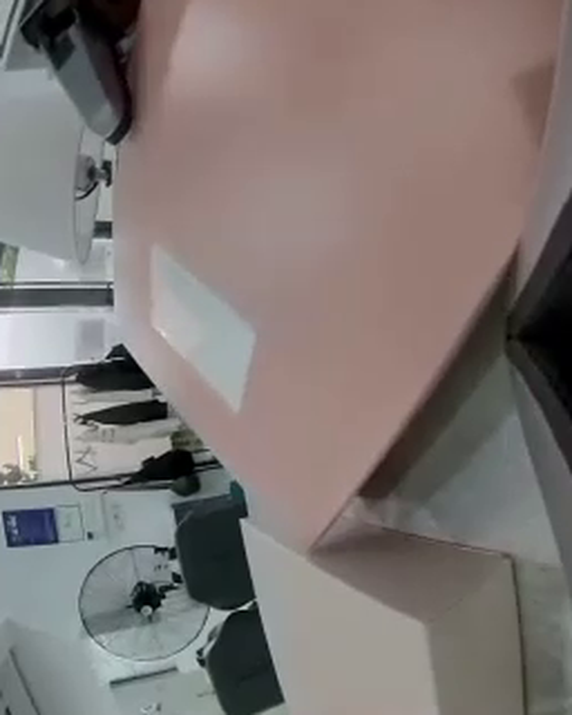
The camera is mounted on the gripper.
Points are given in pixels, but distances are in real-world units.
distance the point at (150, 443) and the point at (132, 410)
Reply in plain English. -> Roughly 0.42 m in a straight line.
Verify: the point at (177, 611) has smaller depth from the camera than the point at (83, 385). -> yes
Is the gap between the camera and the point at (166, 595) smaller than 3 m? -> yes
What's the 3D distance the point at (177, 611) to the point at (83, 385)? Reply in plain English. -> About 1.90 m apart.
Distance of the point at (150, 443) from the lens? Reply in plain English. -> Somewhere near 2.94 m.
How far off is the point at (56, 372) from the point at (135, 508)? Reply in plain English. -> I get 1.44 m.
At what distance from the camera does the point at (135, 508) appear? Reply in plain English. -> I'd estimate 2.70 m.
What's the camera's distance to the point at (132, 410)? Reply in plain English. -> 2.69 m, roughly.
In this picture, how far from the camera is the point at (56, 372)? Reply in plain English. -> The point at (56, 372) sits about 2.95 m away.
